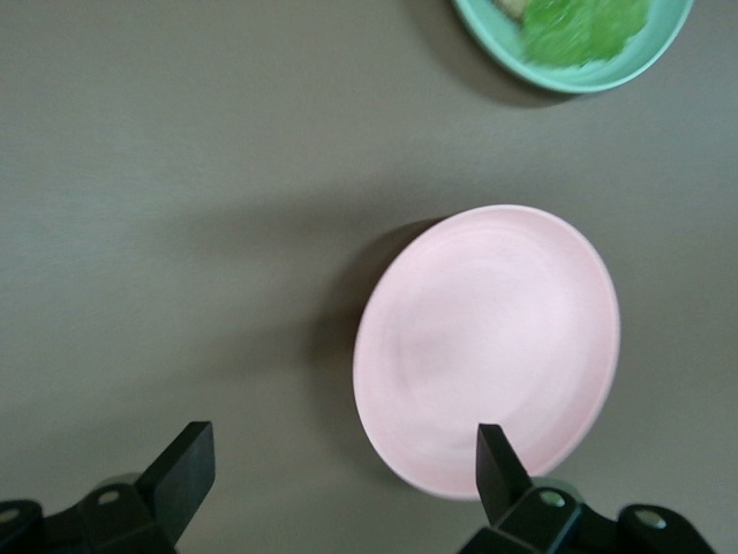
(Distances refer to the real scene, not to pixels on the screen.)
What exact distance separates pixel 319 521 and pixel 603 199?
0.324 meters

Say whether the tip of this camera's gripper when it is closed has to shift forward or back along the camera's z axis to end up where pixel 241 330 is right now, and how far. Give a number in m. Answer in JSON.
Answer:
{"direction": "forward", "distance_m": 0.121}

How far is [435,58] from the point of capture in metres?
0.299

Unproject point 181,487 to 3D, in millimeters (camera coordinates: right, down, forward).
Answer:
(-55, 59, 128)

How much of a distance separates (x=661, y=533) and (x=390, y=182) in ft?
0.806

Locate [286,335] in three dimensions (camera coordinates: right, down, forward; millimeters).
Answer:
(-56, 35, 293)

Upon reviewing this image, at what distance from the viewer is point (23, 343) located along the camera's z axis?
0.827 ft

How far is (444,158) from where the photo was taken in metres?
0.309

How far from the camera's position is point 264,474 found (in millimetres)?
300

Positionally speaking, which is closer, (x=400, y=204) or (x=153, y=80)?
(x=153, y=80)

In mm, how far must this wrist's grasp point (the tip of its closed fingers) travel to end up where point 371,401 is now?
127

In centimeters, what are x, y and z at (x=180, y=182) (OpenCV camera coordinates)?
(-11.4, -5.9, 26.5)

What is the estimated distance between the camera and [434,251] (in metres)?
0.299

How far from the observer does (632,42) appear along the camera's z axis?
0.323 meters

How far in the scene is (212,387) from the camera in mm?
284

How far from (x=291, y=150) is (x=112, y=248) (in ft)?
0.396

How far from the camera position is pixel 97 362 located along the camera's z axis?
0.865 ft

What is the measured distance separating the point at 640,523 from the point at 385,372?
20.9 centimetres

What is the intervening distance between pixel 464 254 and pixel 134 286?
0.691 ft

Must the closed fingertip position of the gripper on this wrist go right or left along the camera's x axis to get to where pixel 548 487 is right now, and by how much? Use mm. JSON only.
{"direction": "right", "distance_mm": 54}

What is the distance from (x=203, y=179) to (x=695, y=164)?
38.9cm

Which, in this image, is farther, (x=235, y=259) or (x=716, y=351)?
(x=716, y=351)

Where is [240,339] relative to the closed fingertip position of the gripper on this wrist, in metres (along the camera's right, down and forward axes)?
(-0.074, -0.025, 0.121)

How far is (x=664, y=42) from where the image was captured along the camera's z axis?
31.3 centimetres

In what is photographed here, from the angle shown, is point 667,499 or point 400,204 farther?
point 667,499
